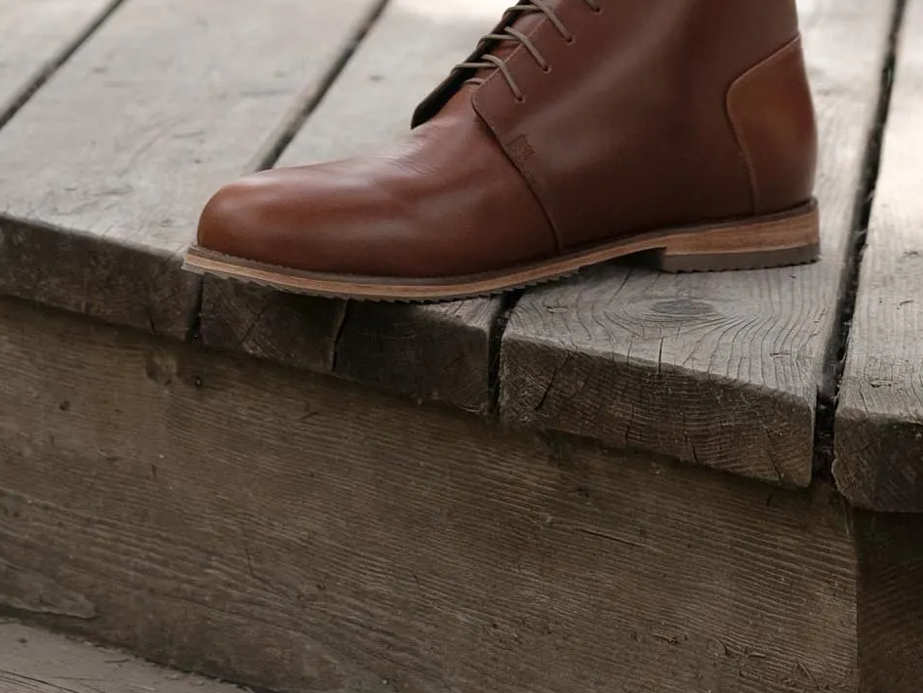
Q1. what's the real distance the brown leather chukka boot seen at [565, 140] to the spot at pixel [763, 508]
(A) 0.3 m
(B) 0.6 m
(C) 0.2 m
(D) 0.1 m
A1. (C)

Q2. Give the 3D distance separating the spot at pixel [534, 490] and the spot at pixel [7, 405].
(A) 1.5 m
(B) 0.7 m
(C) 0.1 m
(D) 0.3 m
A2. (D)

Q3. What is the distance between the camera and the spot at pixel [266, 594]?
(A) 1.2 m
(B) 2.1 m
A3. (B)

